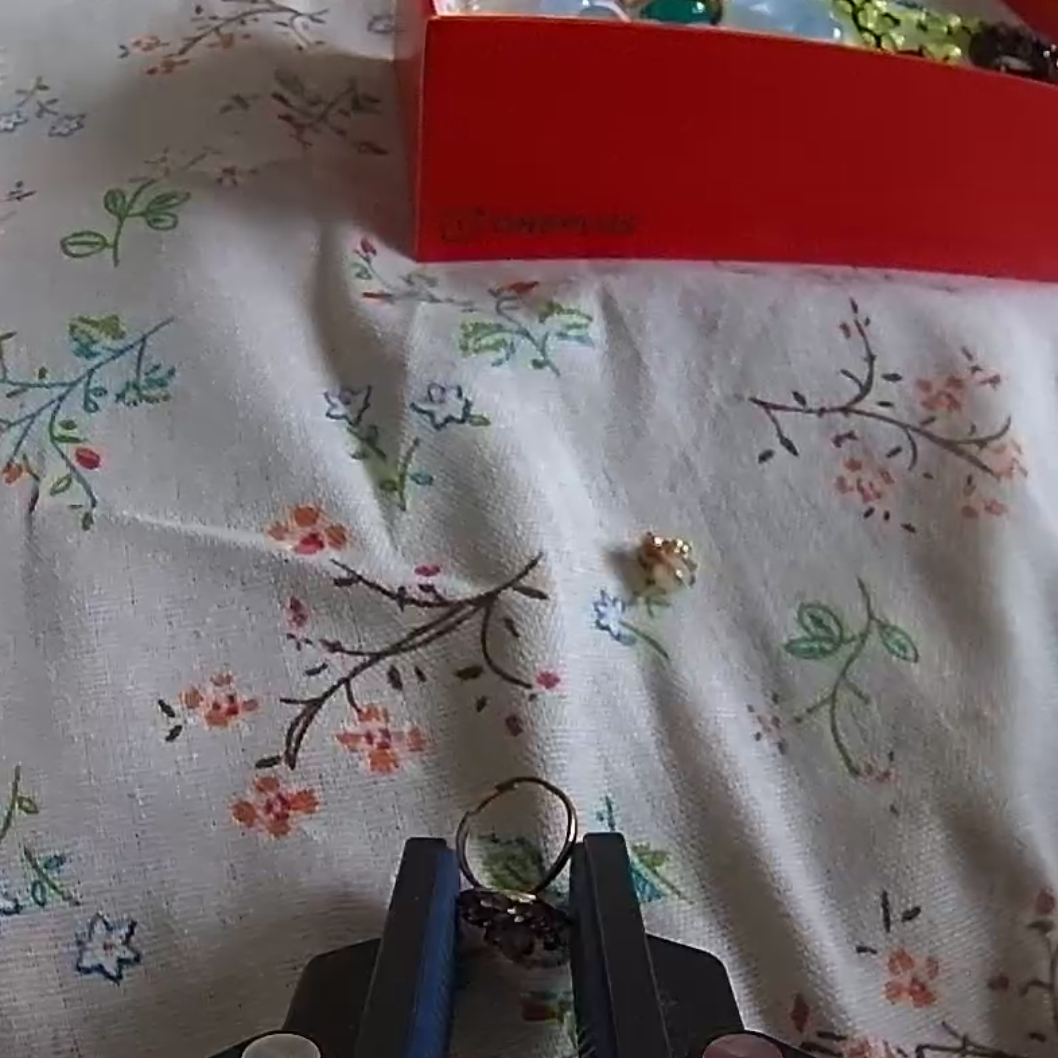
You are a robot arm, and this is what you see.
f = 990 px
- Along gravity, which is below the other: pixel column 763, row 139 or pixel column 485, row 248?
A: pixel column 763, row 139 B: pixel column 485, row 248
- B
